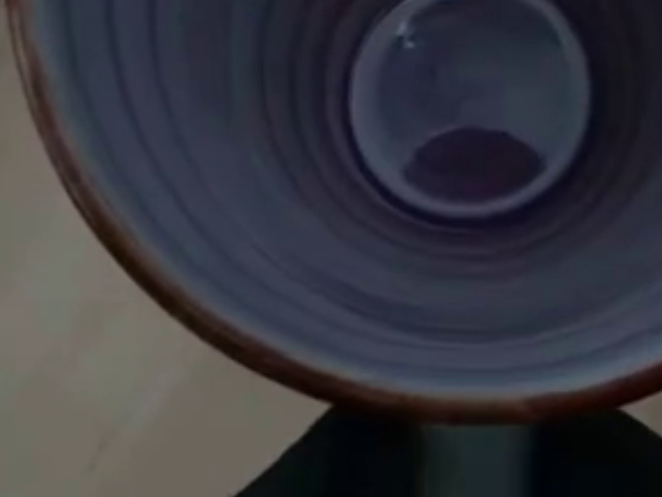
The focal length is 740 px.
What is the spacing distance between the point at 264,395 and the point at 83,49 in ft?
0.379

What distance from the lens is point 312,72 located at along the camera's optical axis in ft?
0.420

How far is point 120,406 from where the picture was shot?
0.185m

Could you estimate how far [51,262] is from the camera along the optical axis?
186 mm

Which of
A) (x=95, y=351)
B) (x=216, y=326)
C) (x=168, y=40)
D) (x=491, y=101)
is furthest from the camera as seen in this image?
(x=95, y=351)

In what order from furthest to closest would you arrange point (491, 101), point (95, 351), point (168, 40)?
point (95, 351), point (491, 101), point (168, 40)

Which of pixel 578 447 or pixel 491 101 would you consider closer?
pixel 578 447

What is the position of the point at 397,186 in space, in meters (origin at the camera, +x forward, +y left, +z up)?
(0.144, -0.013, 0.012)

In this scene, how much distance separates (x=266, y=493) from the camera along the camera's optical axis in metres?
0.065

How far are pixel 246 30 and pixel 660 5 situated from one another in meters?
0.062

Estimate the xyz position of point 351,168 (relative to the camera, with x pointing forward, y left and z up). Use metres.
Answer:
(0.139, -0.004, 0.015)

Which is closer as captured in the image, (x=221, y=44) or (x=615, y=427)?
(x=615, y=427)

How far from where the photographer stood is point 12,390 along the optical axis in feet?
0.623

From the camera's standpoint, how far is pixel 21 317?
18.8 centimetres

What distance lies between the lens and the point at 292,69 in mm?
122

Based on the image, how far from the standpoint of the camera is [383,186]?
0.473ft

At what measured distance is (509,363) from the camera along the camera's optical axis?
0.072 metres

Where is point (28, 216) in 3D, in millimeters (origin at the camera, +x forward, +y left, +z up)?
(186, 72, 8)

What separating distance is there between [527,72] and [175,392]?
0.110 m

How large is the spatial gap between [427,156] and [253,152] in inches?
1.87

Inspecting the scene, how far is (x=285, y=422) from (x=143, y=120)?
0.110 metres

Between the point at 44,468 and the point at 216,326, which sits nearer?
the point at 216,326

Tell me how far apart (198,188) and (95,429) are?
11.8 cm
